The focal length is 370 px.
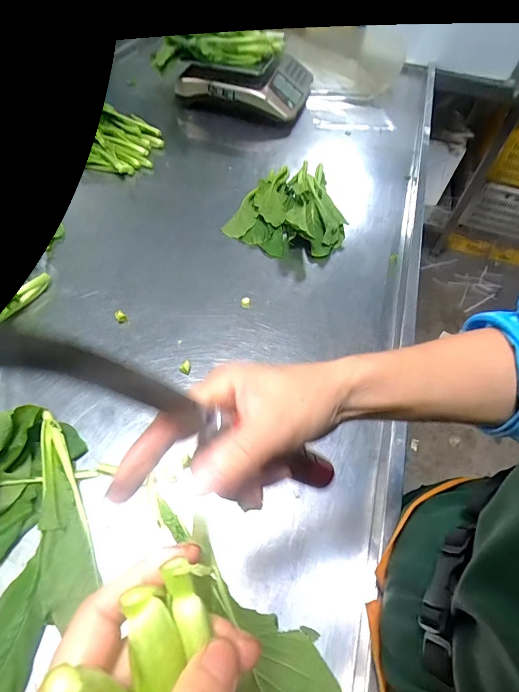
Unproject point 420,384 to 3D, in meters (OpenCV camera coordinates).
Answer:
(0.108, 0.026, 0.248)

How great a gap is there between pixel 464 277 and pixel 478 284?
0.299 feet

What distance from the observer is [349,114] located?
1257mm

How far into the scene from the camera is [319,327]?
2.057ft

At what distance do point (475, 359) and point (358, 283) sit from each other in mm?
462

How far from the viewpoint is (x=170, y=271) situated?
2.277 feet

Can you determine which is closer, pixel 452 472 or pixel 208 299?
pixel 452 472

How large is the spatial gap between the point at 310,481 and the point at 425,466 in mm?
347

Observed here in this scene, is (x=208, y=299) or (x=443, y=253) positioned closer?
(x=208, y=299)

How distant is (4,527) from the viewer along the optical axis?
1.335 feet

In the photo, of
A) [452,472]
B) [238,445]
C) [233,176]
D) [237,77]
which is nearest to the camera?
[238,445]

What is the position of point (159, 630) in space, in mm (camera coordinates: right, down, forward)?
(-35, 100, 130)

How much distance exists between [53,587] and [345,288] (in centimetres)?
60.4

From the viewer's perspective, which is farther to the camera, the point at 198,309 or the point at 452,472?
the point at 198,309

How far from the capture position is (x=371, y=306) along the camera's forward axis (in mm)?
671

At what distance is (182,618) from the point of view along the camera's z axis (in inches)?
5.40

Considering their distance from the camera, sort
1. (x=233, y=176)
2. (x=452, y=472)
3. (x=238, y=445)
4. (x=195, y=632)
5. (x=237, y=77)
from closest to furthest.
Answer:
(x=195, y=632)
(x=238, y=445)
(x=452, y=472)
(x=233, y=176)
(x=237, y=77)

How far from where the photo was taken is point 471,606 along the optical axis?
221 millimetres

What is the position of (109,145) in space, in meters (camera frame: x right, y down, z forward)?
(-0.364, -0.485, 0.897)

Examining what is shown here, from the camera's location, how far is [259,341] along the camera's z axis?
595 millimetres

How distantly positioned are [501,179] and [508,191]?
0.316ft

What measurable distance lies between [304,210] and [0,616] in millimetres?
794

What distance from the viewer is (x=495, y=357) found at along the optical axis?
265 millimetres
